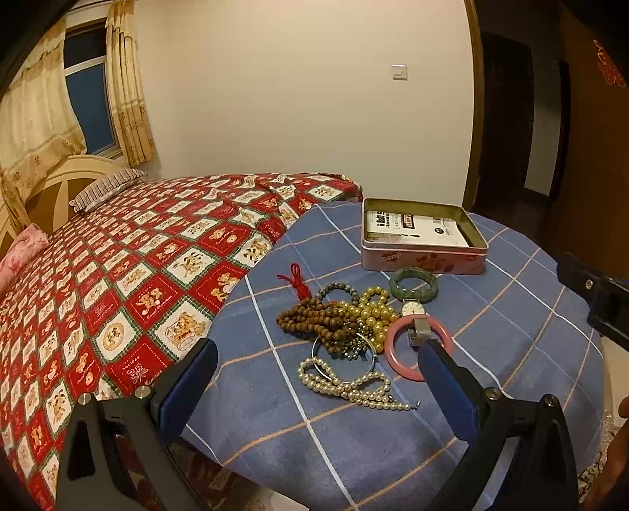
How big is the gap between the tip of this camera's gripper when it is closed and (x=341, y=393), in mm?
106

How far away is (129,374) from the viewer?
0.732ft

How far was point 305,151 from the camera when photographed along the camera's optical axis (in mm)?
1565

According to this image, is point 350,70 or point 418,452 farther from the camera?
point 350,70

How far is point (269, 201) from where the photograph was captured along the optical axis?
1.847 feet

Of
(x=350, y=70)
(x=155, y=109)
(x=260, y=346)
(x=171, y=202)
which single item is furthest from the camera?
(x=155, y=109)

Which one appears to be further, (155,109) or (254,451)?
(155,109)

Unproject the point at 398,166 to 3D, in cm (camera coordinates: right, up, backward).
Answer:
(51.9, 65.8, -137.1)

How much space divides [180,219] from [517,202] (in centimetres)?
323.3

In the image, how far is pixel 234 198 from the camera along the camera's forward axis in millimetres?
615

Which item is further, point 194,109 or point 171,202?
point 194,109

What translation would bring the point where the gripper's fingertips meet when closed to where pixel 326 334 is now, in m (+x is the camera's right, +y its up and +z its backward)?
(0.010, -0.028, -0.103)

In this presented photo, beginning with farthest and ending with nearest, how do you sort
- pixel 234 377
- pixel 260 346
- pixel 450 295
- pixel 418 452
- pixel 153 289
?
1. pixel 153 289
2. pixel 450 295
3. pixel 260 346
4. pixel 234 377
5. pixel 418 452

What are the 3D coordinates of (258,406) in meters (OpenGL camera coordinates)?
(-0.055, -0.126, -0.195)

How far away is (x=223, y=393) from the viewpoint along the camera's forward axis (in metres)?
0.205

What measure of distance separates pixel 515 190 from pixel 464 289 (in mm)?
2955

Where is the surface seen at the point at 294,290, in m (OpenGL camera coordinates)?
(-0.030, -0.026, -0.323)

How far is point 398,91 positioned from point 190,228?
4.415 feet

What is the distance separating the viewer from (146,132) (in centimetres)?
144.5

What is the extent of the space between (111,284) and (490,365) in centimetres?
64.1

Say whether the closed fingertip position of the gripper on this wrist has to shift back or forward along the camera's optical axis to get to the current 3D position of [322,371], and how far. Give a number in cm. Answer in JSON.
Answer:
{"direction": "forward", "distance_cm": 9.6}

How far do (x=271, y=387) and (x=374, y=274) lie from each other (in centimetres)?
21.3

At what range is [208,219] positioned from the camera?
527 mm

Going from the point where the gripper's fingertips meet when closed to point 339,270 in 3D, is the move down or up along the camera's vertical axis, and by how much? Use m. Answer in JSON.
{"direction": "up", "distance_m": 0.035}

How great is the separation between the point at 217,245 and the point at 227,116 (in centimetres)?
179.8

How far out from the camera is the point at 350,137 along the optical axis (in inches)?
54.28

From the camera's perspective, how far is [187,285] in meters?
0.353
